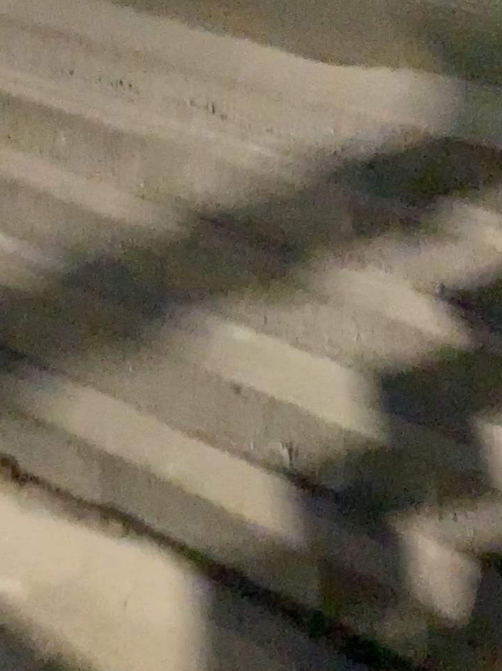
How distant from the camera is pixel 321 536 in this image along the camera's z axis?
239 cm

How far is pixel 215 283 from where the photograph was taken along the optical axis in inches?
116

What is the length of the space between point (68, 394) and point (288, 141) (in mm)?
1065

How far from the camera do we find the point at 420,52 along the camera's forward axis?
4788 millimetres

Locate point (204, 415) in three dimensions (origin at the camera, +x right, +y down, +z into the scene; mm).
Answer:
(-110, 190, 2653)

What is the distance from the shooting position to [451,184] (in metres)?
3.11

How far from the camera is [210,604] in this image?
2349mm

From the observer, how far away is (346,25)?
16.3 ft

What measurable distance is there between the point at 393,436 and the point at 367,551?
1.01 feet

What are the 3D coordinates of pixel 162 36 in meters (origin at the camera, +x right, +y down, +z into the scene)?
(-0.30, -1.02, 3.82)

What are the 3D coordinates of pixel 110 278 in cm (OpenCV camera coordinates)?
(-38, -16, 303)

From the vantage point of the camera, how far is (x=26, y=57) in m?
3.80

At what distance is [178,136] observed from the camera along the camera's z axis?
334 cm

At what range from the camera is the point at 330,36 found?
15.5 ft
